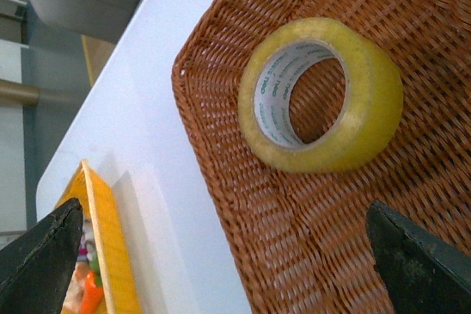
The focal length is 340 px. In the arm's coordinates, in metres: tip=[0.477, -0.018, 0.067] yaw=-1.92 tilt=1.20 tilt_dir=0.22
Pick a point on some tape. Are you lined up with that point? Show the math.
Tape: at (363, 130)
Spot straight below the gripper: (460, 240)
Error right in the picture ~ -0.020 m
Error up in the picture ~ 0.064 m
Picture right, in the arm's axes = (cos(yaw), sin(yaw)) = (cos(-1.92), sin(-1.92)) = (-0.342, -0.940)
Picture up, in the arm's axes = (-sin(yaw), cos(yaw)) = (0.940, -0.342)
Move = error right * picture right + error up * picture up = -0.020 * (-0.342, -0.940) + 0.064 * (0.940, -0.342) = (0.067, -0.003) m
Target = tip + move = (0.477, -0.018) + (0.067, -0.003) = (0.544, -0.021) m
Length of the move = sqrt(0.067**2 + (-0.003)**2) = 0.067 m
Lined up (within 0.02 m)? 0.067 >= 0.02, so no
